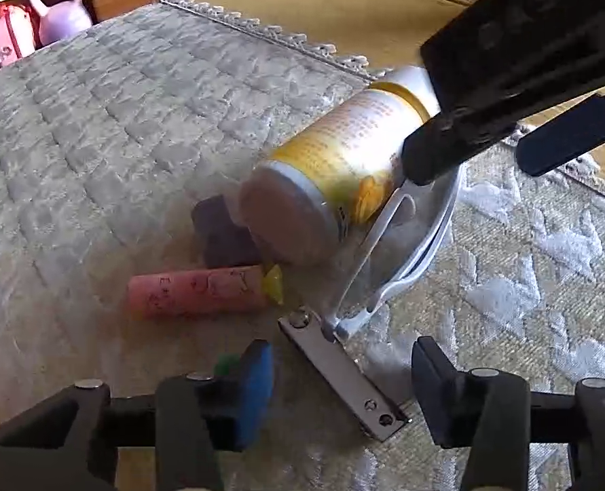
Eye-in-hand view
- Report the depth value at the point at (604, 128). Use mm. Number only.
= 120
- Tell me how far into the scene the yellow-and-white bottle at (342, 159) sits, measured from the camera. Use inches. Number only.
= 7.3
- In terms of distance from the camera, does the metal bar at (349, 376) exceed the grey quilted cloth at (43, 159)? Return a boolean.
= false
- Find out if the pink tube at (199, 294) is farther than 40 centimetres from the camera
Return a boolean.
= false
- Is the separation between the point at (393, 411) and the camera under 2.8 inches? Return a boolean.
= false
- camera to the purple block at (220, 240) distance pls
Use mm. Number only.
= 210
